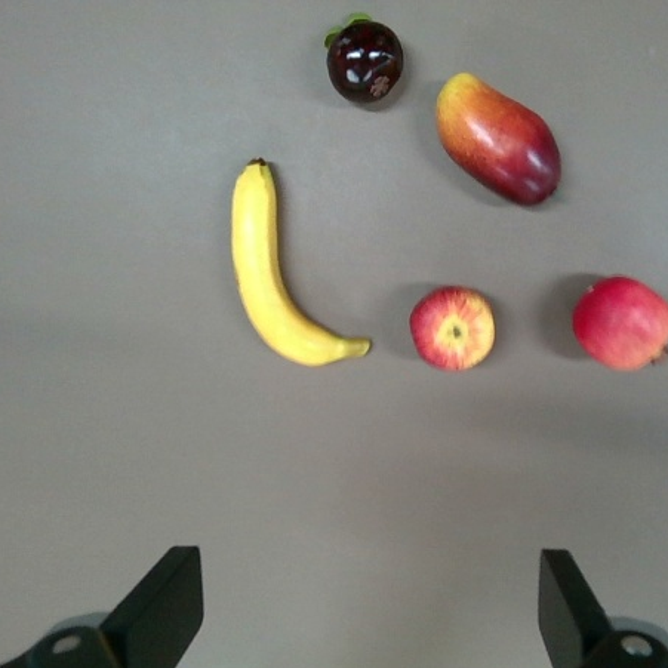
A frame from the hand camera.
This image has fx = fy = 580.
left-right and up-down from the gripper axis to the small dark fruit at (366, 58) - 21 millimetres to the left, 270 millimetres up.
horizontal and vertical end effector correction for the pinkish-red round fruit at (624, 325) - 182 millimetres to the right, 66 millimetres up.
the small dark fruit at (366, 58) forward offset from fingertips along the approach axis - 300 millimetres.
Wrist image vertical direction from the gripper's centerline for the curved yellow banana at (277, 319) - Up.
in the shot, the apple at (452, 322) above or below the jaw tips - Above.
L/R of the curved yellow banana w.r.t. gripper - Left.
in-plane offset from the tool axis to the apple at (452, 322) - 47 millimetres to the right, 68 millimetres up.
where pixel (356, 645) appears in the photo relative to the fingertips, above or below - Below.
